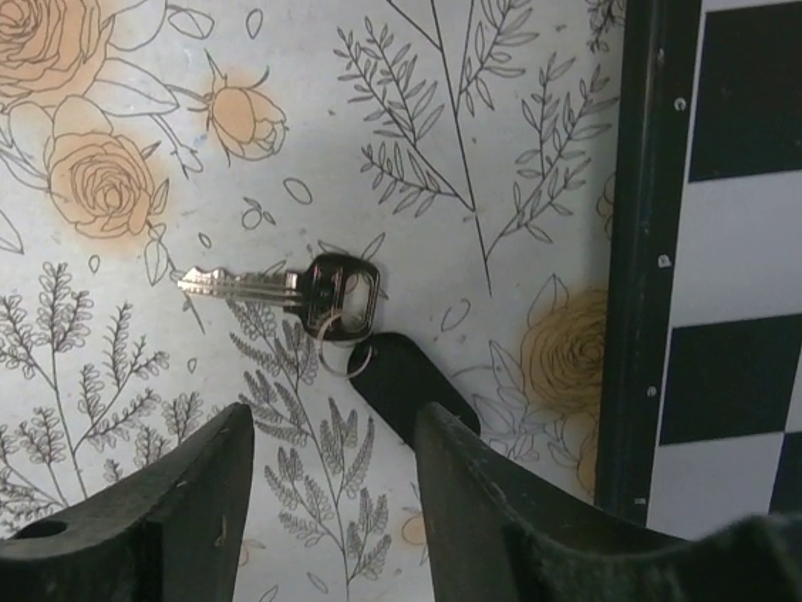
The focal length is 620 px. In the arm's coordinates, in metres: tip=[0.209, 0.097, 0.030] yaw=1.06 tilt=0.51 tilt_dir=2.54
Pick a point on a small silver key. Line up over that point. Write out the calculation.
Small silver key: at (306, 293)
Spot straight below the gripper: (328, 368)
Offset right in the image ~ -0.006 m
Offset up in the image ~ 0.022 m
Image right, in the arm's axes = (cos(yaw), sin(yaw)) = (cos(1.06), sin(1.06)) = (0.489, 0.872)
Image up, in the arm's axes = (-sin(yaw), cos(yaw)) = (-0.872, 0.489)
Move = offset right * image right + offset up * image up = -0.006 * (0.489, 0.872) + 0.022 * (-0.872, 0.489) = (-0.022, 0.006) m
New position = tip + move = (0.209, 0.097) + (-0.022, 0.006) = (0.187, 0.103) m
Distance to move = sqrt((-0.022)**2 + 0.006**2) = 0.023 m
Lined up already (within 0.02 m)? 0.023 >= 0.02, so no
